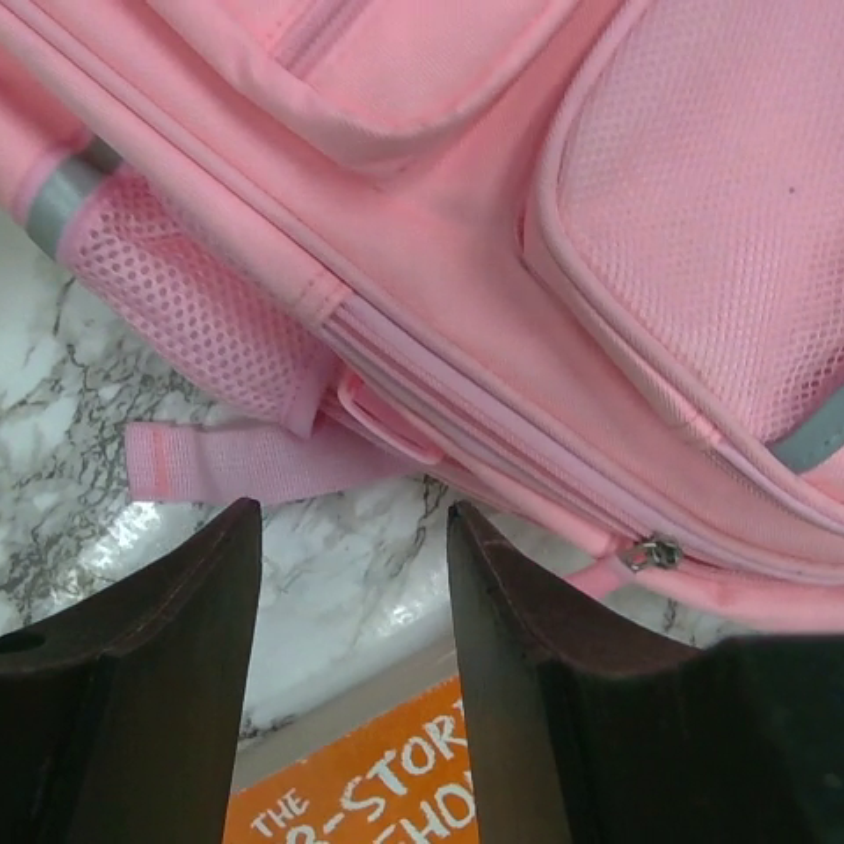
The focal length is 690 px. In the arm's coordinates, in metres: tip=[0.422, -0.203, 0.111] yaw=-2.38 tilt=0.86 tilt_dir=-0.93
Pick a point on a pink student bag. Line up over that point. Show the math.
Pink student bag: at (593, 262)
Spot straight below the gripper: (330, 480)
Error right in the image ≈ 0.048 m
Error up in the image ≈ 0.053 m
Image right, in the arm's axes = (cos(yaw), sin(yaw)) = (cos(-2.38), sin(-2.38)) = (-0.724, -0.690)
Image up, in the arm's axes = (-sin(yaw), cos(yaw)) = (0.690, -0.724)
Move = error right × image right + error up × image up = 0.048 × (-0.724, -0.690) + 0.053 × (0.690, -0.724) = (0.002, -0.071) m
New position = tip + move = (0.422, -0.203) + (0.002, -0.071) = (0.424, -0.274) m
Distance to move = √(0.002² + (-0.071)²) = 0.071 m
Already lined up (within 0.02 m)? 0.071 ≥ 0.02, so no
